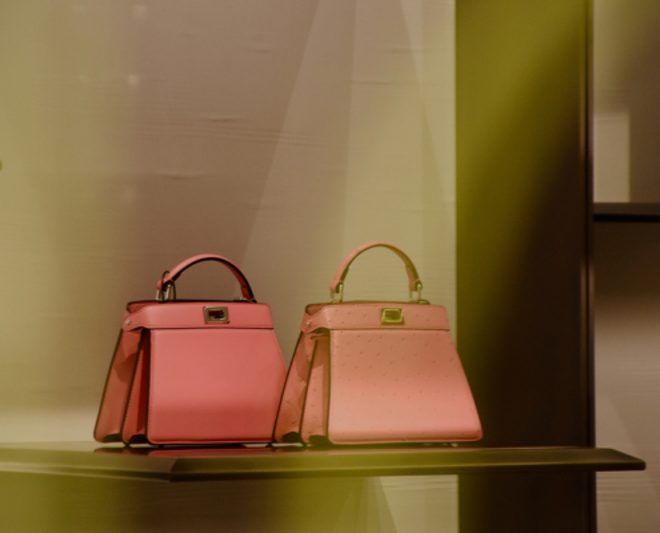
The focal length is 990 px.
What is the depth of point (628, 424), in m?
1.374
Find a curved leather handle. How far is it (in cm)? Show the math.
Location: (207, 257)
Edges: (170, 271), (244, 276)
Size in pixels = √((244 - 170)² + (276 - 271)²) = 74 px
Actual size ≈ 8.5 cm
Depth = focal length · actual size / size in pixels = 990 · 8.5 / 74 = 113.7 cm
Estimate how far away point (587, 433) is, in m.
1.086
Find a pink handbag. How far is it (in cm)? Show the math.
Location: (376, 371)
Edges: (291, 365), (467, 381)
Size in pixels = √((467 - 291)² + (381 - 365)²) = 177 px
Actual size ≈ 19.3 cm
Depth = focal length · actual size / size in pixels = 990 · 19.3 / 177 = 107.9 cm
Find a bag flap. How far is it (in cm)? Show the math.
Location: (199, 316)
Edges: (124, 317), (271, 315)
Size in pixels = √((271 - 124)² + (317 - 315)²) = 147 px
Actual size ≈ 16.0 cm
Depth = focal length · actual size / size in pixels = 990 · 16.0 / 147 = 107.8 cm
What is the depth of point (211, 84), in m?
1.286
